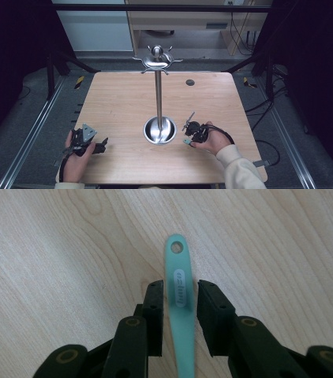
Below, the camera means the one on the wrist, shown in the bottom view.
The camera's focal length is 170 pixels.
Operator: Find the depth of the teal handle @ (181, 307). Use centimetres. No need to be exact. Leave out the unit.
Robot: 10
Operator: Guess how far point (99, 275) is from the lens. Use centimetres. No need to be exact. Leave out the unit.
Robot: 12
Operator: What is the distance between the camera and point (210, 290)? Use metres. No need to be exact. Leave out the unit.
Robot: 0.09
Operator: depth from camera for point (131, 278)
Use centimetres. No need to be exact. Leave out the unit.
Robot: 12
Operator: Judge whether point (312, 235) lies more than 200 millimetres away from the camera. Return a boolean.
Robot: false
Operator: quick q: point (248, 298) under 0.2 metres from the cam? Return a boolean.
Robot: true
